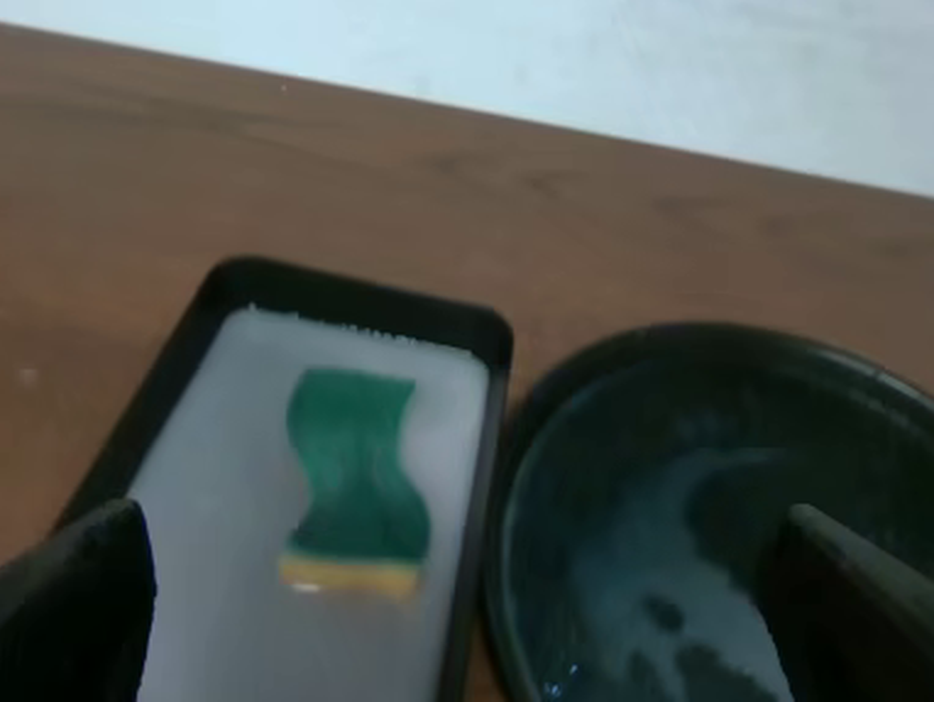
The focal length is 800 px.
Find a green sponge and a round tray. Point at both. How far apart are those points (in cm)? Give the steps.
Green sponge: at (360, 539), depth ≈ 36.8 cm
Round tray: at (702, 424), depth ≈ 49.0 cm
Offset across the image ≈ 19.8 cm
Depth offset = 49.0 − 36.8 = 12.2 cm
Total distance = √(offset across the image² + depth offset²) = √(19.8² + 12.2²) = 23.3 cm
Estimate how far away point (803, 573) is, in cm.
8.5
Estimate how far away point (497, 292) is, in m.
0.561
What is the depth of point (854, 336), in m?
0.581
